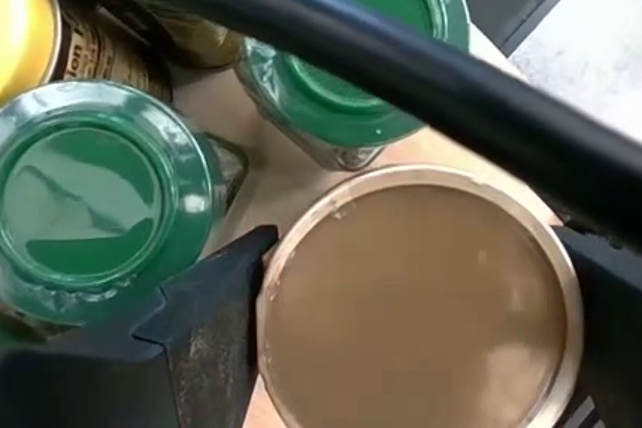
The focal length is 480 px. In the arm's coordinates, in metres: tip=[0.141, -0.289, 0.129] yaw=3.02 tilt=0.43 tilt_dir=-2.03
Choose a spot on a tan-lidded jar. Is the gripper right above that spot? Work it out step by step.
Tan-lidded jar: pixel (420, 303)
Going straight down, the gripper lands at: (413, 246)
Offset right in the picture: about -0.004 m
Offset up in the picture: about -0.008 m
Picture right, in the arm's axes = (cos(yaw), sin(yaw)) = (cos(3.02), sin(3.02)) = (-0.993, 0.121)
Picture up, in the arm's axes = (-sin(yaw), cos(yaw)) = (-0.121, -0.993)
Move = offset right * picture right + offset up * picture up = -0.004 * (-0.993, 0.121) + (-0.008) * (-0.121, -0.993) = (0.005, 0.007) m
Goal = tip + move = (0.141, -0.289) + (0.005, 0.007) = (0.146, -0.282) m
Distance to move = sqrt(0.005^2 + 0.007^2) = 0.009 m
Lined up (within 0.02 m)? 0.009 < 0.02, so yes
